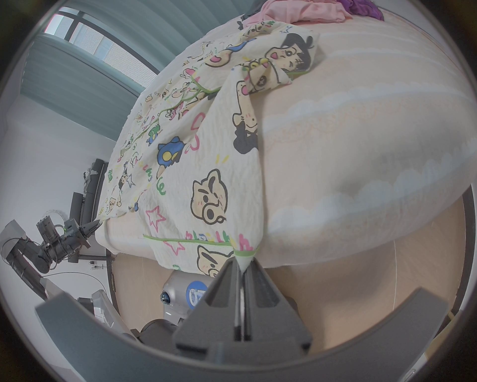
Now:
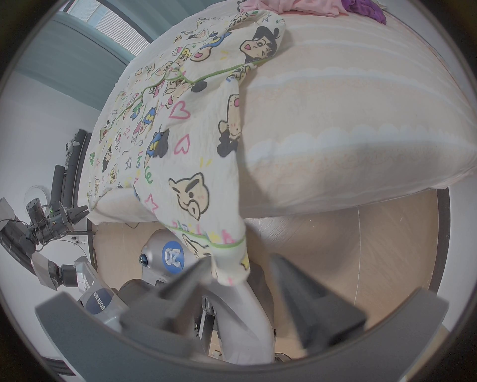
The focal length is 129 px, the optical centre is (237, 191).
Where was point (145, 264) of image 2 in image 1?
[167, 302]
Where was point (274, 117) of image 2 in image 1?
[340, 159]
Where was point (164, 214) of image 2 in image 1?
moved
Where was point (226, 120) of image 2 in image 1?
moved
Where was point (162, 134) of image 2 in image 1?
moved
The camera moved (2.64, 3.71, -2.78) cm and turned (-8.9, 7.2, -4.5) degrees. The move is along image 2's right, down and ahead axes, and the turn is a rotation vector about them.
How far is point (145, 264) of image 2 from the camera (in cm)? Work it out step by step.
Match in image 1: (167, 302)
Lens distortion: too large to triangulate
Depth by eye ≈ 34.3 cm
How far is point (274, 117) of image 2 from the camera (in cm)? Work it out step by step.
Match in image 1: (340, 159)
Lens distortion: too large to triangulate
Depth by eye ≈ 9.8 cm
